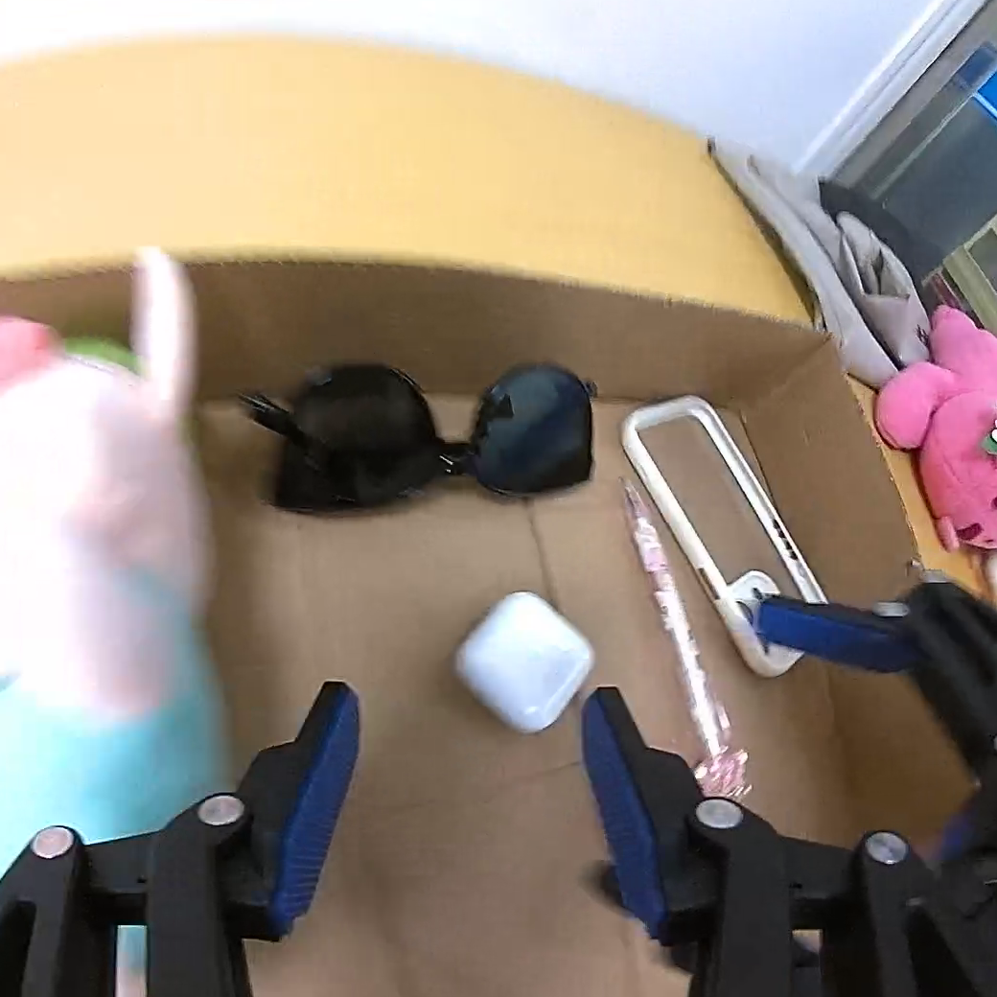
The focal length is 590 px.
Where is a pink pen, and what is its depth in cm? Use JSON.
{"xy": [678, 637], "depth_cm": 25.1}
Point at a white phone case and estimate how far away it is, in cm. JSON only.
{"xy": [721, 517], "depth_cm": 29.4}
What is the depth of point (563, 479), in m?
0.254
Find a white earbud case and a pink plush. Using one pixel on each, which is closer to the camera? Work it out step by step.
White earbud case: at (524, 660), depth ≈ 21.3 cm
Pink plush: at (970, 445), depth ≈ 34.9 cm
Depths: 21.3 < 34.9
Closer: white earbud case
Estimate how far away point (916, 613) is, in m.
0.161
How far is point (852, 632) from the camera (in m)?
0.169
